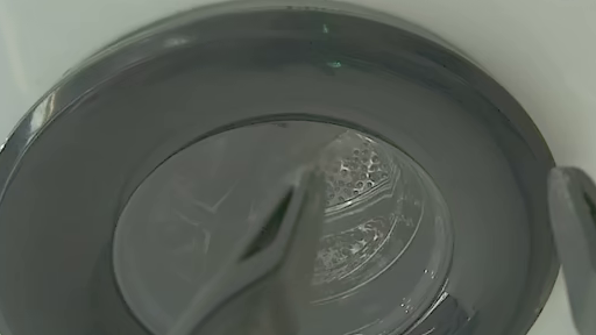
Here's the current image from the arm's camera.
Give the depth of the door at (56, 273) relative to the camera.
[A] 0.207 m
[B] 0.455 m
[B]
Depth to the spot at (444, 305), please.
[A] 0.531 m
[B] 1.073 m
[A]
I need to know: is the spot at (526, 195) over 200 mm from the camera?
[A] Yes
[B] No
[A]
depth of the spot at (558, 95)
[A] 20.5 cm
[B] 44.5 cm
[B]
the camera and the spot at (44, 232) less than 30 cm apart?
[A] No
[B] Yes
[A]
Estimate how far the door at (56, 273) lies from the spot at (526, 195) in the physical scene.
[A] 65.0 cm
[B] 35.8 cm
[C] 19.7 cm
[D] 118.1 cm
[B]
